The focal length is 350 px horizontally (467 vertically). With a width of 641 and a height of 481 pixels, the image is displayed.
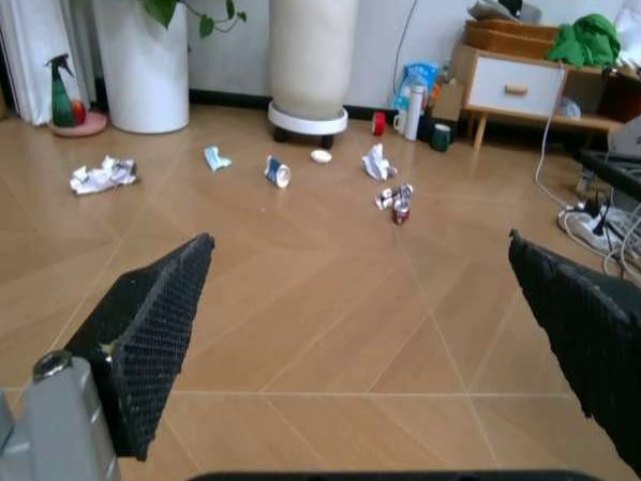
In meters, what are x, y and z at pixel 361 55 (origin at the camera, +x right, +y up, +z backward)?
(0.242, 0.818, -2.005)

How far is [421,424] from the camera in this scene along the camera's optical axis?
625 millimetres

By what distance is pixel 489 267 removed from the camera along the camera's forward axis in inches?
41.12

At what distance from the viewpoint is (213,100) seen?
202.7 cm

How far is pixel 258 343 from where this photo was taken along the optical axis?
0.729 m

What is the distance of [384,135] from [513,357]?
1332mm

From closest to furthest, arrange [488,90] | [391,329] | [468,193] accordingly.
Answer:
[391,329] → [468,193] → [488,90]

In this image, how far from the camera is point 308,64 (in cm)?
148.4

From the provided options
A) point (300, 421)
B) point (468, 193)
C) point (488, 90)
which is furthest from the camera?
point (488, 90)

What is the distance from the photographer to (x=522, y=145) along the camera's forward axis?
2100mm

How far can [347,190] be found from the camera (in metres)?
1.341

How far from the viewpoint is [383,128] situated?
1887 millimetres

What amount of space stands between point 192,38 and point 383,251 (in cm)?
153.0

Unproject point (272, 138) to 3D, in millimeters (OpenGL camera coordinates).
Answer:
(-237, 379, -1699)

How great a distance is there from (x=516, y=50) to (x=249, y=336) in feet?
5.914

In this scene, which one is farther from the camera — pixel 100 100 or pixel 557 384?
pixel 100 100

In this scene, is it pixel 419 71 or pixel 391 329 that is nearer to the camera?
pixel 391 329

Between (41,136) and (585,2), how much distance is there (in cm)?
288.1

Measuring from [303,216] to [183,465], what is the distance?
0.717 metres

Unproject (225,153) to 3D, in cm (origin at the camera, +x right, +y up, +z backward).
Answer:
(-41.5, 28.5, -149.5)

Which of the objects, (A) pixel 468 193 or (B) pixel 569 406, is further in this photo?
(A) pixel 468 193

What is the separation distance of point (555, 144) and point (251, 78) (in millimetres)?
1978

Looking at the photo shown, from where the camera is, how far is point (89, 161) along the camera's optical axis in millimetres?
1289
